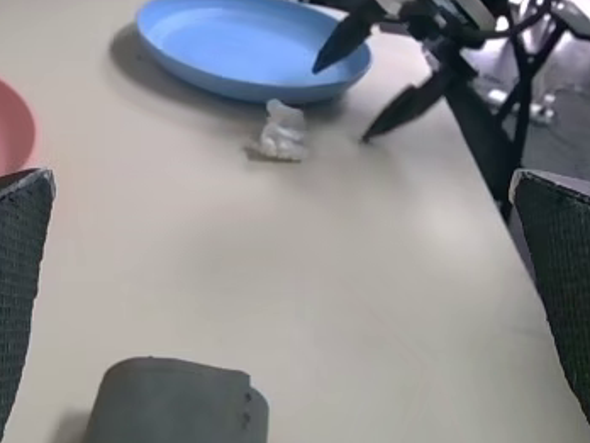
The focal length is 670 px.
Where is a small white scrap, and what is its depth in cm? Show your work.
Position in the image: (280, 143)
Opposite edges: (264, 126), (306, 146)
Span in the image = √((306 − 264)² + (146 − 126)²) = 47 px
Physical span ≈ 3.1 cm
Depth = focal length × physical span ÷ span in the image = 670 × 3.1 ÷ 47 = 44.2 cm
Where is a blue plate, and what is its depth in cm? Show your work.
Position in the image: (239, 44)
Opposite edges: (138, 22), (365, 72)
Span in the image = √((365 − 138)² + (72 − 22)²) = 232 px
Physical span ≈ 18.2 cm
Depth = focal length × physical span ÷ span in the image = 670 × 18.2 ÷ 232 = 52.6 cm
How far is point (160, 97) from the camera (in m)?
0.47
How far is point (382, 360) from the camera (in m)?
0.29
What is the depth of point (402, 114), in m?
0.45
